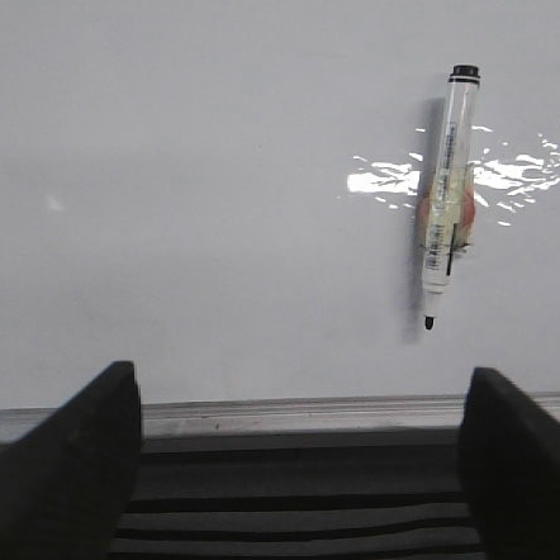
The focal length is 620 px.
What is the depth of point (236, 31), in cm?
33.2
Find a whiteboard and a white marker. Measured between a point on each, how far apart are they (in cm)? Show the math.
Whiteboard: pixel (164, 151), depth ≈ 33.9 cm
White marker: pixel (464, 79), depth ≈ 31.0 cm
Difference in the image plane ≈ 15.8 cm
Depth difference = 33.9 - 31.0 = 2.9 cm
Total distance = sqrt(difference in the image plane^2 + depth difference^2) = sqrt(15.8^2 + 2.9^2) = 16.1 cm
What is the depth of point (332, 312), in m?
0.351
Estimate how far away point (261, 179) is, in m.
0.342
